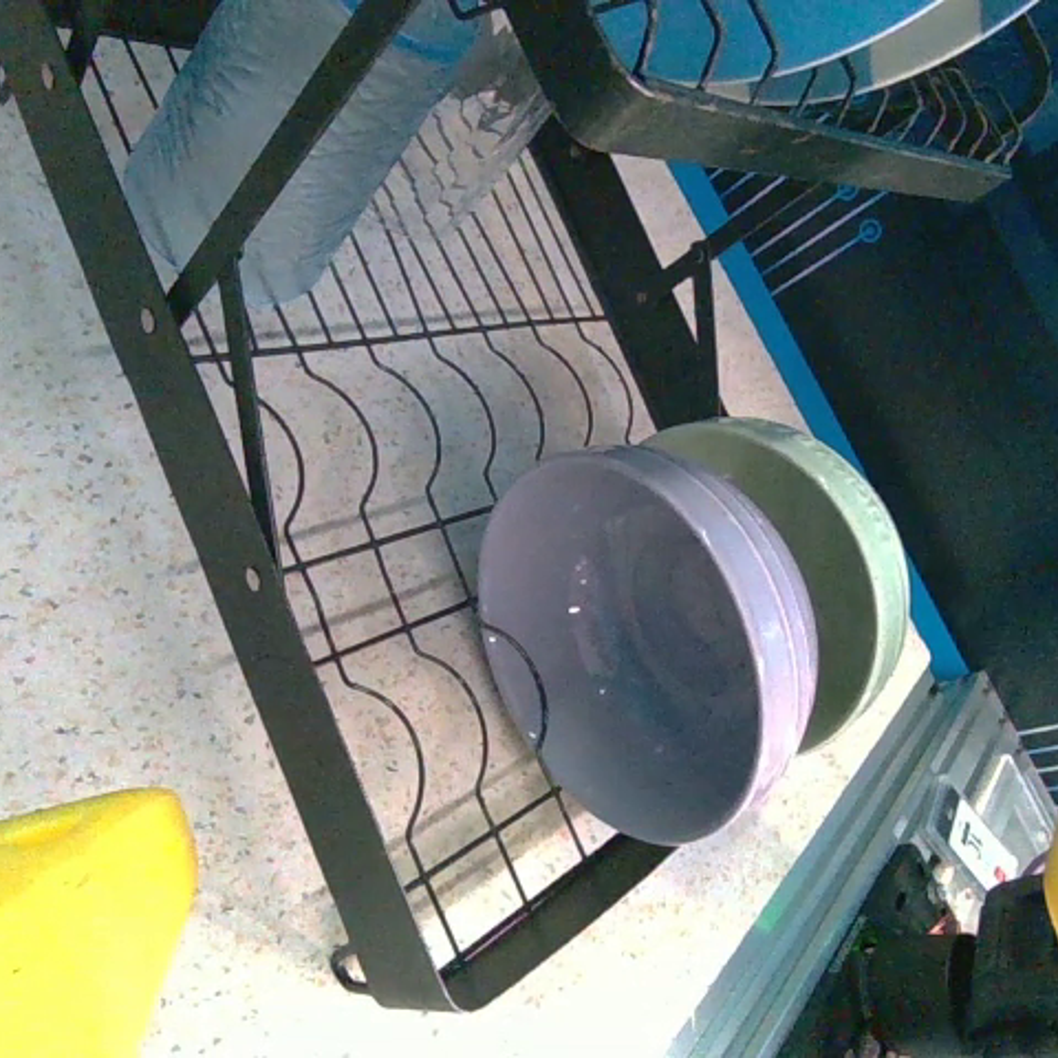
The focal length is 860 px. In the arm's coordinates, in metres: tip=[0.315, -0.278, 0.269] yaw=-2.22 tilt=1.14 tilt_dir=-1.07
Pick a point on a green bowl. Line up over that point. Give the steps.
Green bowl: pixel (847, 552)
Spot straight below the gripper: (64, 936)
Gap right in the picture ~ 0.195 m
Gap up in the picture ~ 0.138 m
Picture right, in the arm's axes = (cos(yaw), sin(yaw)) = (cos(-2.22), sin(-2.22)) = (-0.605, -0.797)
Picture up, in the arm's axes = (-sin(yaw), cos(yaw)) = (0.797, -0.605)
Move = gap right * picture right + gap up * picture up = 0.195 * (-0.605, -0.797) + 0.138 * (0.797, -0.605) = (-0.008, -0.239) m
New position = tip + move = (0.315, -0.278) + (-0.008, -0.239) = (0.307, -0.517) m
Distance to move = sqrt((-0.008)**2 + (-0.239)**2) = 0.239 m
Already lined up (within 0.02 m)? 0.239 >= 0.02, so no
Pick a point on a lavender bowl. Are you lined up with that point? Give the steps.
Lavender bowl: pixel (640, 642)
Spot straight below the gripper: (64, 936)
Gap right in the picture ~ 0.178 m
Gap up in the picture ~ 0.125 m
Picture right, in the arm's axes = (cos(yaw), sin(yaw)) = (cos(-2.22), sin(-2.22)) = (-0.605, -0.797)
Picture up, in the arm's axes = (-sin(yaw), cos(yaw)) = (0.797, -0.605)
Move = gap right * picture right + gap up * picture up = 0.178 * (-0.605, -0.797) + 0.125 * (0.797, -0.605) = (-0.008, -0.217) m
New position = tip + move = (0.315, -0.278) + (-0.008, -0.217) = (0.307, -0.495) m
Distance to move = sqrt((-0.008)**2 + (-0.217)**2) = 0.217 m
Lined up (within 0.02 m)? 0.217 >= 0.02, so no
